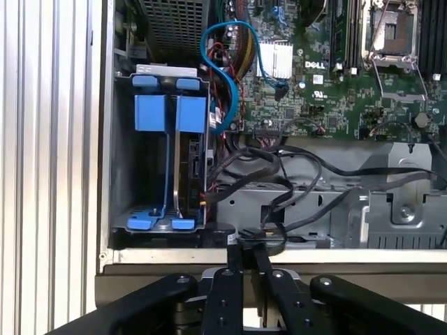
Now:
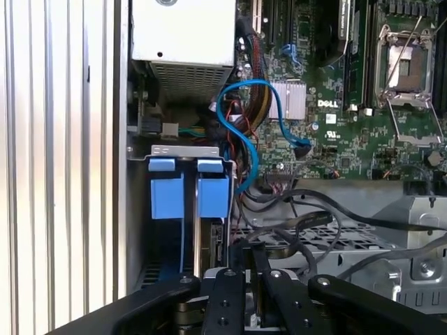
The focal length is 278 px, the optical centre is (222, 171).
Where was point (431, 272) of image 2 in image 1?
[411, 217]
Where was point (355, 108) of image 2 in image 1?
[340, 67]
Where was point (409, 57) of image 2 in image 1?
[395, 22]
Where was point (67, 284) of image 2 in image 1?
[67, 230]
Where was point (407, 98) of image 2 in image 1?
[393, 60]
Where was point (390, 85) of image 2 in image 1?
[376, 48]
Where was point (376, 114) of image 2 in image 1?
[362, 74]
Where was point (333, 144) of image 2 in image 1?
[320, 104]
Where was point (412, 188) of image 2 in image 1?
hidden
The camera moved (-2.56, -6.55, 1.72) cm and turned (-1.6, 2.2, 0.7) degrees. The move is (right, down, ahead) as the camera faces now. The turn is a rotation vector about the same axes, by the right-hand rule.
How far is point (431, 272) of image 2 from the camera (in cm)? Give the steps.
Same point in image 1: (411, 217)
Lens distortion: small
Corrected for the turn = (411, 217) rotated by (1.6, -2.2, -0.7) degrees = (396, 206)
Parallax in y = 206 - 272 = -66 px
Pixels from centre = 206 - 171 = 35 px
Depth = (focal length × move down - pixels from centre × move ahead) / parallax = (278 × (-6.55) - 35 × 1.72) / (-66) = (-1820.9 - 60.2) / (-66) = -1881.1 / (-66) = 28.5 cm
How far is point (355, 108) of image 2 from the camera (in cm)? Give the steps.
Same point in image 1: (340, 67)
Lens distortion: small
Corrected for the turn = (340, 67) rotated by (1.6, -2.2, -0.7) degrees = (327, 58)
Parallax in y = 58 - 108 = -50 px
Pixels from centre = 58 - 171 = -113 px
Depth = (focal length × move down - pixels from centre × move ahead) / parallax = (278 × (-6.55) - (-113) × 1.72) / (-50) = (-1820.9 - (-194.36)) / (-50) = -1626.54 / (-50) = 32.5 cm
